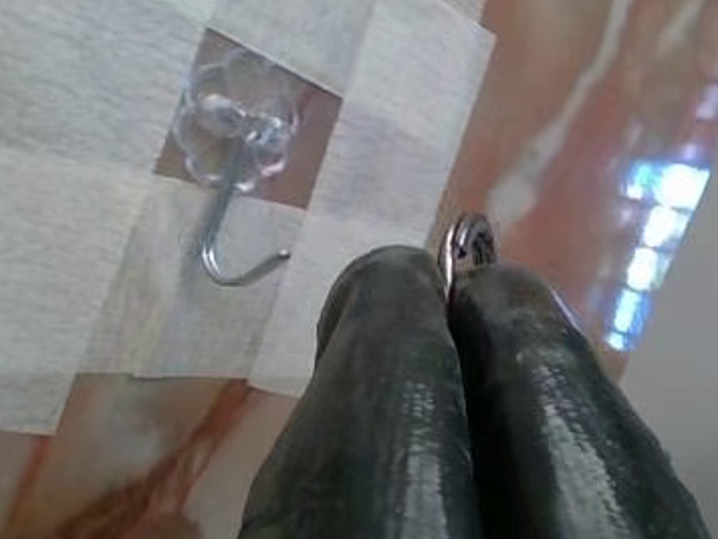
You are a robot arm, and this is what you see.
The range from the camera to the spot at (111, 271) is 5.1 inches.
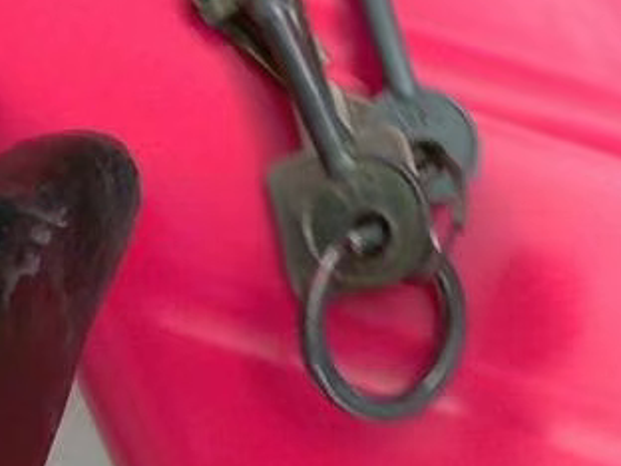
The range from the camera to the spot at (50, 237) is 2.9 inches.
